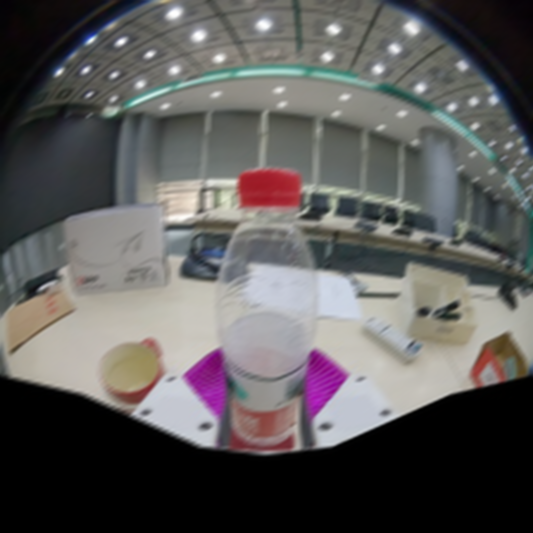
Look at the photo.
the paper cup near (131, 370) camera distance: 0.18 m
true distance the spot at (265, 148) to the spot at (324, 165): 1.51 m
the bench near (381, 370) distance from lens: 0.28 m
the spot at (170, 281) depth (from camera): 0.55 m
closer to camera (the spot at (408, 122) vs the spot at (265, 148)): the spot at (408, 122)
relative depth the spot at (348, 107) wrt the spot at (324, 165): -1.46 m
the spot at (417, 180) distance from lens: 4.54 m
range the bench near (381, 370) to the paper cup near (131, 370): 0.37 m
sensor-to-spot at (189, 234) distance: 4.57 m
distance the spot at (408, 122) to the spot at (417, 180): 2.37 m
